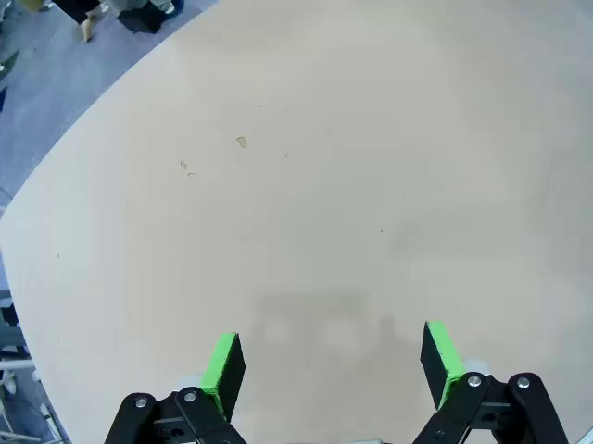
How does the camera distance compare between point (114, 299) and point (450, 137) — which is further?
point (114, 299)

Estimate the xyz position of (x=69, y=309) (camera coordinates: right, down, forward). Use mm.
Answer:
(-246, 91, 298)

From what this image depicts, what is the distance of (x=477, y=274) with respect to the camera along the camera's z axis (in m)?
0.220

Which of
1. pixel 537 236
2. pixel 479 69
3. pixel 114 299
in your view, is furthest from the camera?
pixel 114 299

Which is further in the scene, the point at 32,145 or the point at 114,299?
the point at 32,145

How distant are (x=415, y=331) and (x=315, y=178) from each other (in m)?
0.139

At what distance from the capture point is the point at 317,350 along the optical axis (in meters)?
0.238

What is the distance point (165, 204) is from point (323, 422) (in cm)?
22.8

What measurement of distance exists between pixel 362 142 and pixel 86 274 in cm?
29.5

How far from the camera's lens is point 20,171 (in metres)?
1.606

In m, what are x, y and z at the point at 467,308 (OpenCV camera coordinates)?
(0.126, 0.061, 0.218)

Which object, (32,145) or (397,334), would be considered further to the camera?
(32,145)

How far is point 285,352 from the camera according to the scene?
24.3 centimetres

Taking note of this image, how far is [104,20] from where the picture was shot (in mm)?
1679

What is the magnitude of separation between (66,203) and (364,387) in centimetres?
35.7

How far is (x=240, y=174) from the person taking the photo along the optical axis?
27.4 centimetres

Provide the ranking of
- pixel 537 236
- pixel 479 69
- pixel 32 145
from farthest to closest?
pixel 32 145, pixel 479 69, pixel 537 236

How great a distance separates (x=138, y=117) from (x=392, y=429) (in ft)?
1.218

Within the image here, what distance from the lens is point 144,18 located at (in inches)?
57.79

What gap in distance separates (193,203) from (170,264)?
5.6 centimetres

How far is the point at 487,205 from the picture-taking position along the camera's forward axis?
0.226 metres

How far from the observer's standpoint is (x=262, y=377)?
0.243 m

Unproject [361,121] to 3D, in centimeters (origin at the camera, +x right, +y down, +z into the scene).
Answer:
(5.4, -8.4, 25.9)
